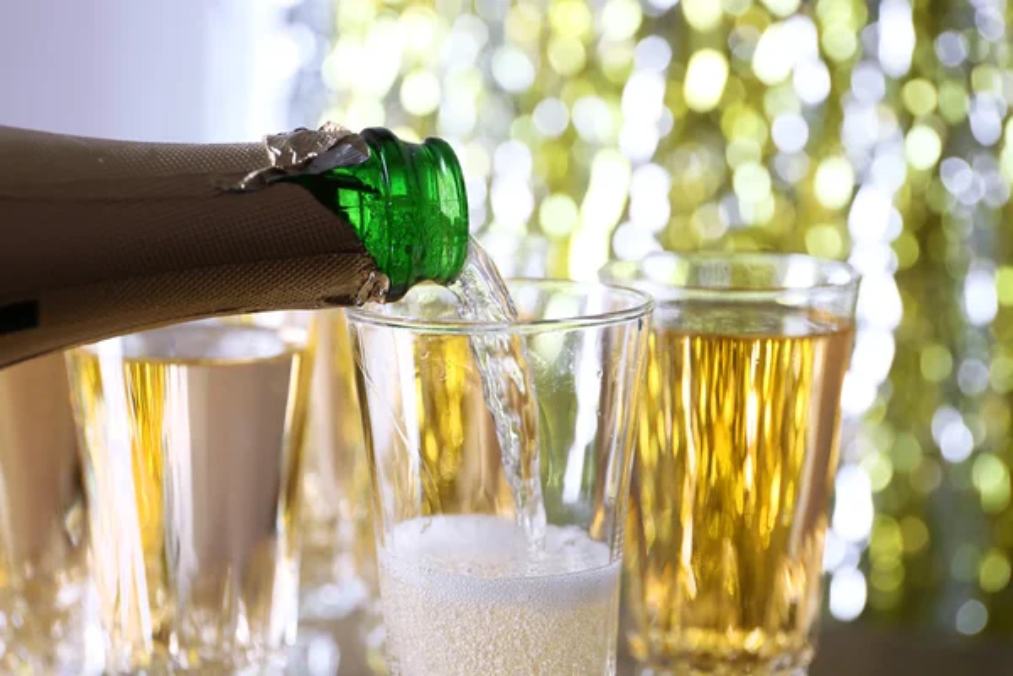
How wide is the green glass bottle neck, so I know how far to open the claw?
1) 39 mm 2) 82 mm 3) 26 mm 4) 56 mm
3
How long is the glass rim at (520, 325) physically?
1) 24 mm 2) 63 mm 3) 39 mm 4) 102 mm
2
